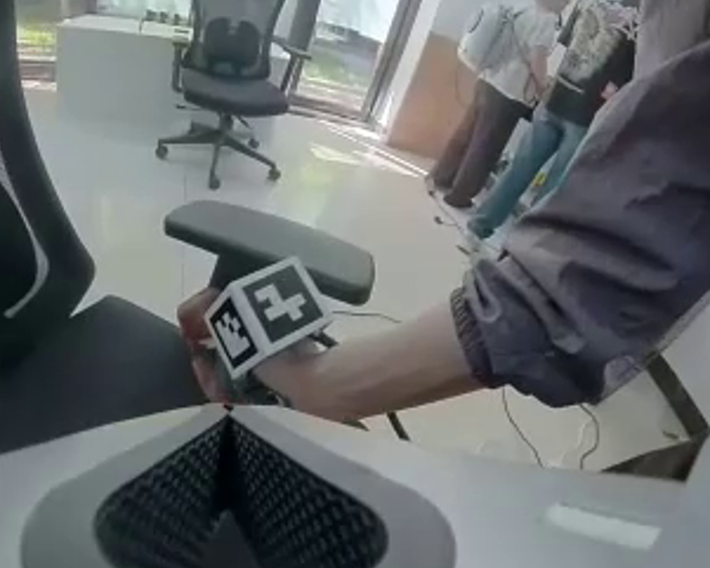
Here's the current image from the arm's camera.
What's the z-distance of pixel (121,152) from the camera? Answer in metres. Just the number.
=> 1.44
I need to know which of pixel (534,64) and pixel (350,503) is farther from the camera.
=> pixel (534,64)
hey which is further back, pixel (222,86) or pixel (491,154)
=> pixel (491,154)
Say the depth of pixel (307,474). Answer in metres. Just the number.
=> 0.08
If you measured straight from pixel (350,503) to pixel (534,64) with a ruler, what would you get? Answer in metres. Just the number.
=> 2.44
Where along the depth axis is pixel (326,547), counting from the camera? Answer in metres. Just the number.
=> 0.08
